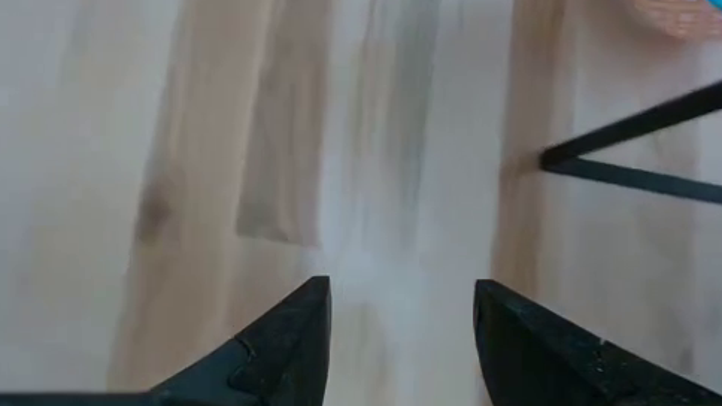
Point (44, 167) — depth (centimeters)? 21.6 centimeters from the camera.
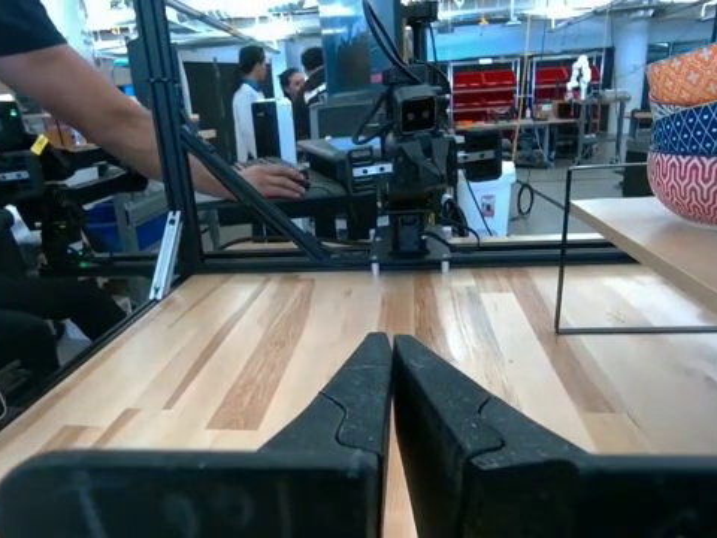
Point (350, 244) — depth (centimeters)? 88.0 centimeters from the camera.
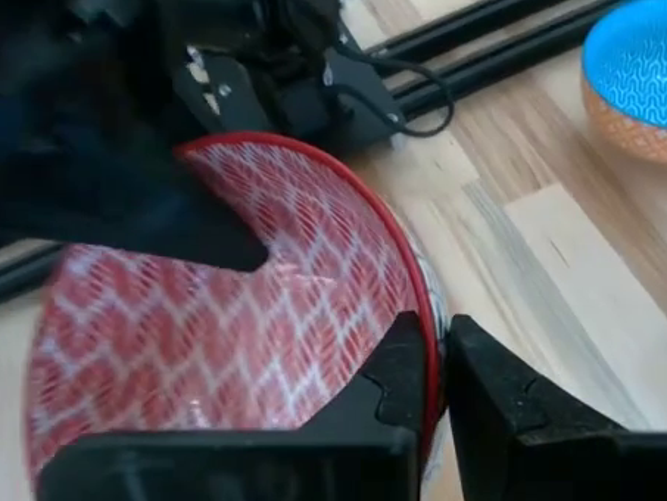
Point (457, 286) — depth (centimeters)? 30.2 centimeters from the camera.
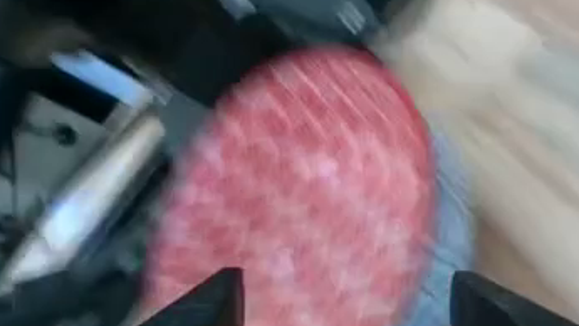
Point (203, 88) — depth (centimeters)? 28.5 centimeters from the camera.
